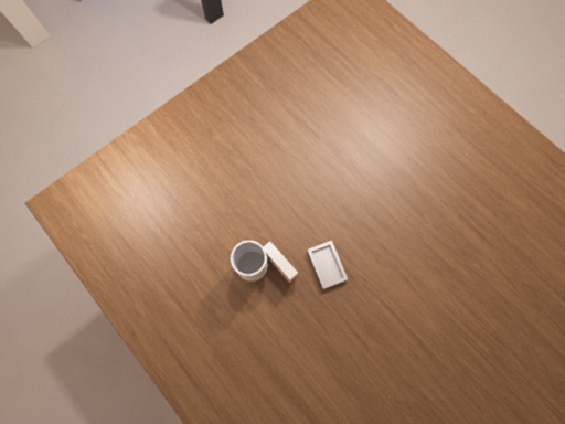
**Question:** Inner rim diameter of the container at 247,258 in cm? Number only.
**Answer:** 6.4

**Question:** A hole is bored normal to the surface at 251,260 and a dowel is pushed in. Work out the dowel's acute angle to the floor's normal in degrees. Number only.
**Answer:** 0

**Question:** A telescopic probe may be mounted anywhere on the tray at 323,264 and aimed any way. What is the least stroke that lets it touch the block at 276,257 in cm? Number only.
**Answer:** 4.2

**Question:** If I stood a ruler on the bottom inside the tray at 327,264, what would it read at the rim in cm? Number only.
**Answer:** 0.9

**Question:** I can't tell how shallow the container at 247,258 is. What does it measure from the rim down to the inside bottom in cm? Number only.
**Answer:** 9.5

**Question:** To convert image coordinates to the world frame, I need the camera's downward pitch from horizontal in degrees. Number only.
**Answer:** 73

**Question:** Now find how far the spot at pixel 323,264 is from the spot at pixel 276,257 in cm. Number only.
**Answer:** 11.4

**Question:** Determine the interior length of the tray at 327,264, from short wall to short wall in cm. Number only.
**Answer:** 7.8

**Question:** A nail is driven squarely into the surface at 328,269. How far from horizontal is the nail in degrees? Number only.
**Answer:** 90

